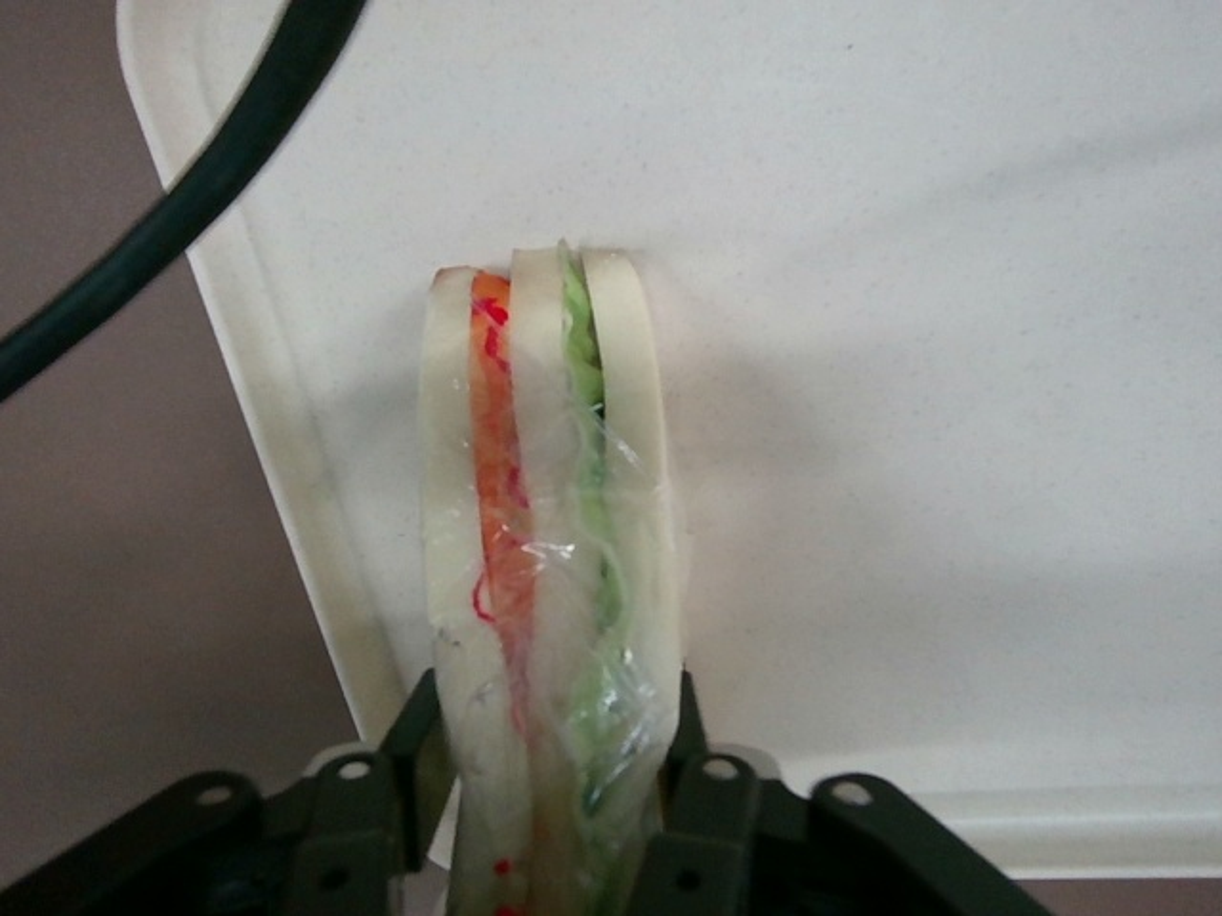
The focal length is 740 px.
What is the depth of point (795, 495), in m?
0.185
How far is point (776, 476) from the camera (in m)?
0.184
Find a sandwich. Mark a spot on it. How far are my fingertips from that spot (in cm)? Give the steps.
Where the fingertips would meet: at (561, 705), depth ≈ 16.3 cm
Sandwich: at (547, 573), depth ≈ 12.8 cm
Forward = object depth - fingertip depth = 12.8 - 16.3 = -3.5 cm
Right of the fingertips ≈ 0.0 cm
Down from the fingertips ≈ -3.4 cm
Straight-line distance = sqrt(forward^2 + right^2 + down^2) = sqrt((-3.5)^2 + 0.0^2 + (-3.4)^2) = 4.9 cm
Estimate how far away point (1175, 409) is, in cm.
16.4
